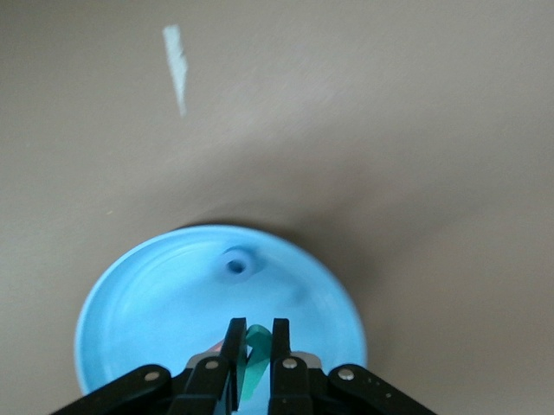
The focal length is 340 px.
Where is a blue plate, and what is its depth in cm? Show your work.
Position in the image: (164, 303)
Edge pixels: (80, 315), (344, 292)
Span in the image = sqrt((344 - 80)^2 + (315 - 292)^2) = 265 px
Actual span ≈ 17.6 cm
Distance from the camera = focal length * actual span / span in the image = 340 * 17.6 / 265 = 22.6 cm
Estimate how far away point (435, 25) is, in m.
0.210
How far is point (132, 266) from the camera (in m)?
0.227
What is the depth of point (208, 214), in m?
0.234
